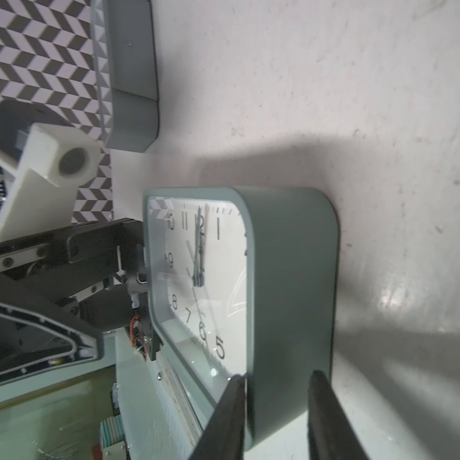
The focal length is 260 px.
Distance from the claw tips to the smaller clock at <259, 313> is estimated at 1 inch.
